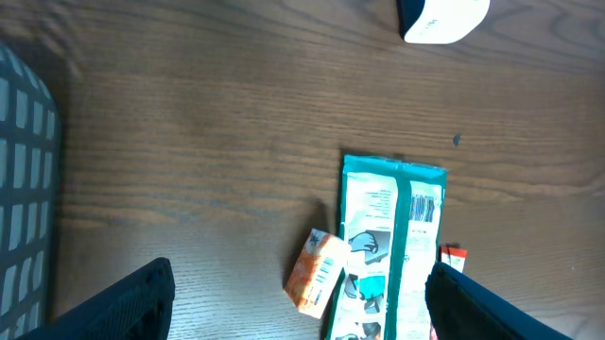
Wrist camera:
closer: the spot at pixel <560, 81> or the spot at pixel <260, 39> = spot at pixel <260, 39>
the spot at pixel <8, 230> distance from lens (m) = 0.178
distance camera to the spot at pixel <537, 83> (m) = 0.451
the spot at pixel <260, 39>–the spot at pixel <287, 127> distance (m) = 0.100
the spot at pixel <23, 121> compared to the spot at pixel <56, 75>, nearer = spot at pixel <23, 121>
the spot at pixel <287, 127> depth (from camera) (m) = 0.333
